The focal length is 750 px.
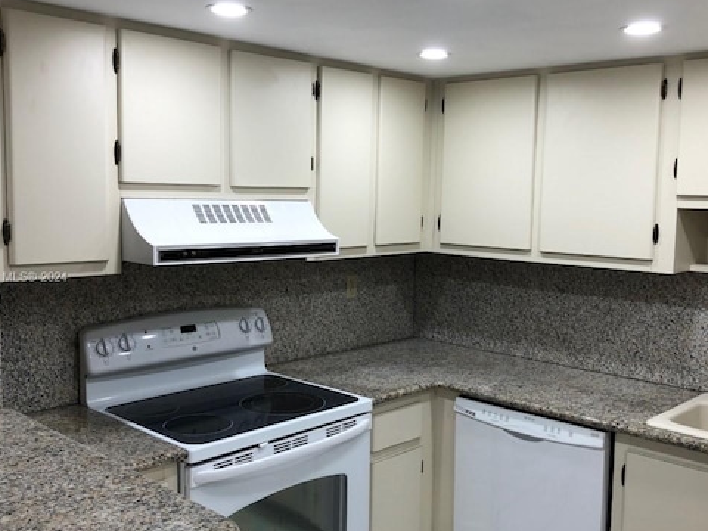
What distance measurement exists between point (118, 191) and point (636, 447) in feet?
5.93

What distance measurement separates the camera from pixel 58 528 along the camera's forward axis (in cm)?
131

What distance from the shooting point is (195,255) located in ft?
7.43

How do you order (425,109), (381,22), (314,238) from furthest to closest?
(425,109) → (314,238) → (381,22)

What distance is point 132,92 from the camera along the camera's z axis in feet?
7.47

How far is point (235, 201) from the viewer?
257 centimetres

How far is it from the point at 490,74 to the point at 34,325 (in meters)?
1.95

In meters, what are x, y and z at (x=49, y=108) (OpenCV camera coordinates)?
(-0.85, -0.44, 2.11)

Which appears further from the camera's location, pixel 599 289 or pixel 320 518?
pixel 599 289

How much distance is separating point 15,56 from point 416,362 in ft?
6.35

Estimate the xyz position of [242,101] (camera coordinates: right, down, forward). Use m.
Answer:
(-0.38, -0.56, 2.56)

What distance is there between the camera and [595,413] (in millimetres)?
2504

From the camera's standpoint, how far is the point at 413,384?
113 inches

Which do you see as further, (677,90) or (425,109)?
(425,109)

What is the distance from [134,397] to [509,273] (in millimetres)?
1703

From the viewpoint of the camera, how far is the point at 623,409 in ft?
8.39

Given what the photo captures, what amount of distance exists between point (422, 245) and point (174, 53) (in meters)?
1.42

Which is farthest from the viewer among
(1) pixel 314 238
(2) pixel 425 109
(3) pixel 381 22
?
(2) pixel 425 109

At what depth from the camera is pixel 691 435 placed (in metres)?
2.27

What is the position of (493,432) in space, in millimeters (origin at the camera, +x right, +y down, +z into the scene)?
(509, 611, 2740)

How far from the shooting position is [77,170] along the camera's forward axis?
86.1 inches

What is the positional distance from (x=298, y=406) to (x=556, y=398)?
0.92 meters
